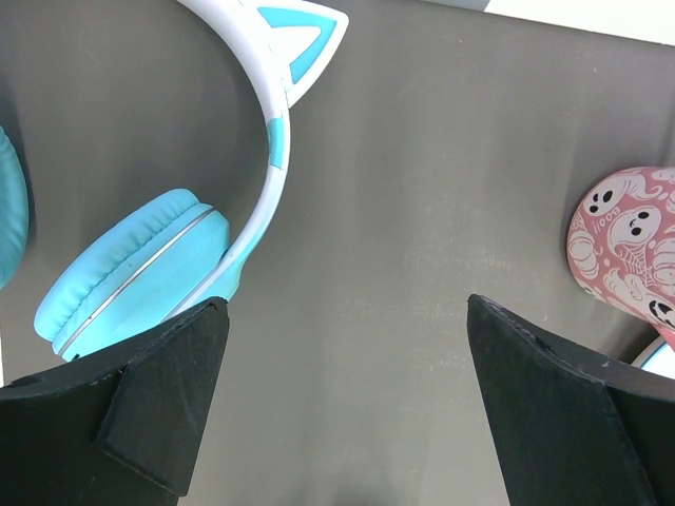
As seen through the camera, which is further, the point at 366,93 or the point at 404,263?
the point at 404,263

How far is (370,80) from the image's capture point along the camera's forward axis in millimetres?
222

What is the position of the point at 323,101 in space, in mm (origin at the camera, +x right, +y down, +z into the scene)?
(-11, -82, 221)

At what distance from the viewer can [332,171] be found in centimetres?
22.9

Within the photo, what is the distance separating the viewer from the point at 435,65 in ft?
0.737

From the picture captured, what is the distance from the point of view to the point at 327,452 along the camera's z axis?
0.266 meters

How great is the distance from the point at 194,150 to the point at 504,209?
18.1 centimetres

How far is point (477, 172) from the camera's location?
0.789 ft

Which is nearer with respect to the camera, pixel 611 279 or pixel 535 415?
pixel 535 415

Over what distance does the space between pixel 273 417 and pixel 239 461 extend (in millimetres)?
37

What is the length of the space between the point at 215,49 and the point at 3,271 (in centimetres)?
14.7

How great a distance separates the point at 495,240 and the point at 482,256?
0.012m

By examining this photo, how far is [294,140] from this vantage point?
0.733ft

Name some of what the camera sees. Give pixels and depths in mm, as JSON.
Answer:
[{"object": "red tumbler", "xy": [628, 248], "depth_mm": 206}]

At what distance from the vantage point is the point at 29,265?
0.218 m

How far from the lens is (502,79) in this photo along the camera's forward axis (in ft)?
0.758

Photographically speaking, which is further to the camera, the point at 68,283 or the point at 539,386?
the point at 68,283

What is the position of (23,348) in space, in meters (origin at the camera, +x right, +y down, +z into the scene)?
(-0.178, 0.053, 0.227)
